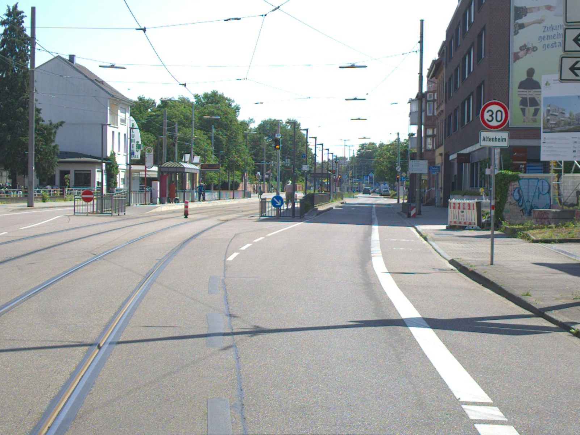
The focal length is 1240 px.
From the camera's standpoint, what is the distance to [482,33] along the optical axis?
75646mm

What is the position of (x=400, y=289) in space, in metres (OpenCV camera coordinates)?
(1.74, 1.13, 19.58)

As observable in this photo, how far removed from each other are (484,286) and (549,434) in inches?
504

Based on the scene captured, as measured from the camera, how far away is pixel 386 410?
8733 mm

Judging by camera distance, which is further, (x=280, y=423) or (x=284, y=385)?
(x=284, y=385)

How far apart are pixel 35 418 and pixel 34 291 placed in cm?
928

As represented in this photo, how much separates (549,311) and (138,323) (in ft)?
18.1

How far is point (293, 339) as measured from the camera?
1251 cm

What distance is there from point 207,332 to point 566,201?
110ft

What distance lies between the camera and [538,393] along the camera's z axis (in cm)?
970

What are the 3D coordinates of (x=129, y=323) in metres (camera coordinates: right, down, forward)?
(-1.82, 1.20, 14.11)

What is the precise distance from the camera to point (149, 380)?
9711 millimetres

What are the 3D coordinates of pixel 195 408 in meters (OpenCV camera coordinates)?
(-0.64, 1.29, 8.47)

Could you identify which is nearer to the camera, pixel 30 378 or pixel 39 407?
pixel 39 407

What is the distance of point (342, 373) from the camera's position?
33.9ft

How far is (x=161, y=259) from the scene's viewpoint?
25.2m

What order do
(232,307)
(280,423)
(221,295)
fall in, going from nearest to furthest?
(280,423) → (232,307) → (221,295)

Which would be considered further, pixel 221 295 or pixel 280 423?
pixel 221 295

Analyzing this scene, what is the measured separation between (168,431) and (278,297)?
30.6 feet

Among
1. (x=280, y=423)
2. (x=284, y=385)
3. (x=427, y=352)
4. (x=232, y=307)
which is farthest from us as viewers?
(x=232, y=307)

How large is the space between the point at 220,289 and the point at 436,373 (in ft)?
26.4

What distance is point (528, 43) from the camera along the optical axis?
62.9 m

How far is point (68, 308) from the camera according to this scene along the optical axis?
1512cm
